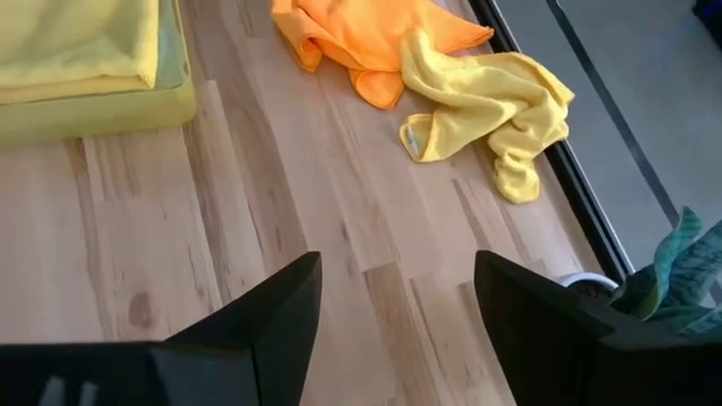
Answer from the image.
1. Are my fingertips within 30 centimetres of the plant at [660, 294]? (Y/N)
Y
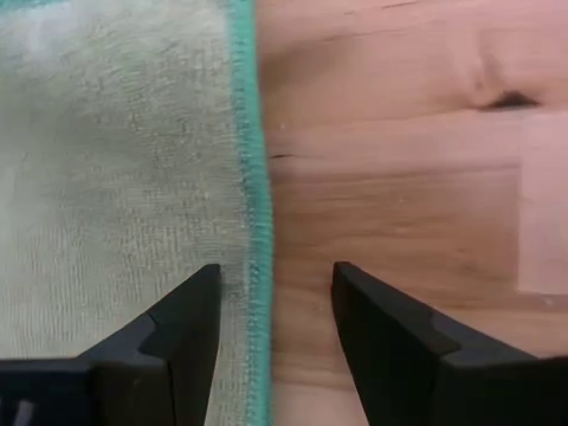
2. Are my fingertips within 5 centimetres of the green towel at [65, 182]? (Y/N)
N
